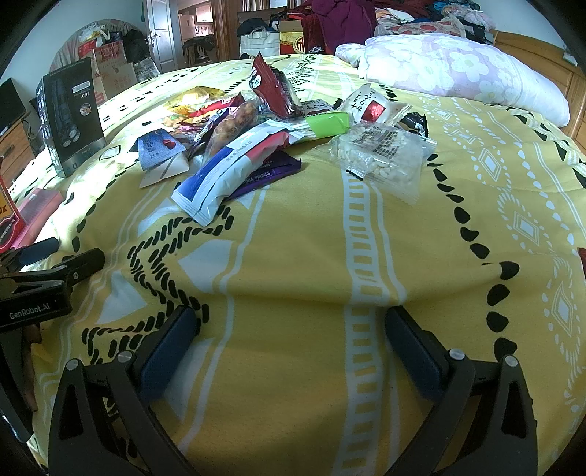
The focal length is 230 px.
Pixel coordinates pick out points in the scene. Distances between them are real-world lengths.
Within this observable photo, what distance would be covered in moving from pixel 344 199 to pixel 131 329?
145mm

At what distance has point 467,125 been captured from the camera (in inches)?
9.70

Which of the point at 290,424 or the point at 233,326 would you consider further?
the point at 233,326

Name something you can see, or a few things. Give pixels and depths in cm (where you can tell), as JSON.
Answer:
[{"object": "flowered pillow", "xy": [458, 70]}, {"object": "green packet", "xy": [326, 125], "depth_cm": 16.7}]

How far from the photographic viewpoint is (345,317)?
9.1cm

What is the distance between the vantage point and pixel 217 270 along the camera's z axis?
0.108m

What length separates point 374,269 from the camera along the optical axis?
0.106 m

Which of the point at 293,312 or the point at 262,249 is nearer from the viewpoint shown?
the point at 293,312

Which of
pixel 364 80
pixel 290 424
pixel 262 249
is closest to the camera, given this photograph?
pixel 290 424

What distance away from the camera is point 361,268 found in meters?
0.107

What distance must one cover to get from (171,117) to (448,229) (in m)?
0.350

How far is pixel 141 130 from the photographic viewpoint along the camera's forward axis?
10.32 inches

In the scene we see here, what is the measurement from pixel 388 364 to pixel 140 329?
4.48 inches

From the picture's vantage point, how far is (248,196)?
14.6cm

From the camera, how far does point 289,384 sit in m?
0.073

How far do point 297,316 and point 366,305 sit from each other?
31 mm

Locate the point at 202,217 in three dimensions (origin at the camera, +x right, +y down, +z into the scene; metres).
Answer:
(-0.056, -0.016, 0.131)

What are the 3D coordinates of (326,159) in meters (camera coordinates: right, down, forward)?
(0.028, -0.069, 0.174)
